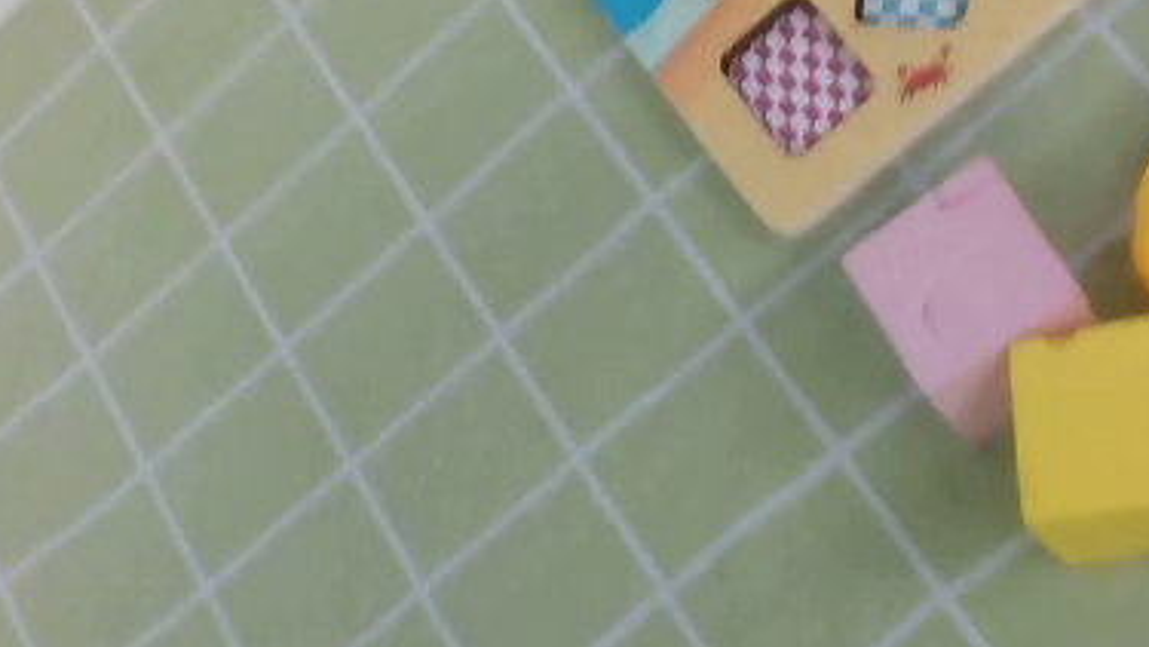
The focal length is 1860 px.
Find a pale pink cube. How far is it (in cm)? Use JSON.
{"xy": [963, 277], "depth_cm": 36.0}
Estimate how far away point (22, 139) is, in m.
0.54
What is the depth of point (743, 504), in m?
0.41
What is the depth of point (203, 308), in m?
0.49
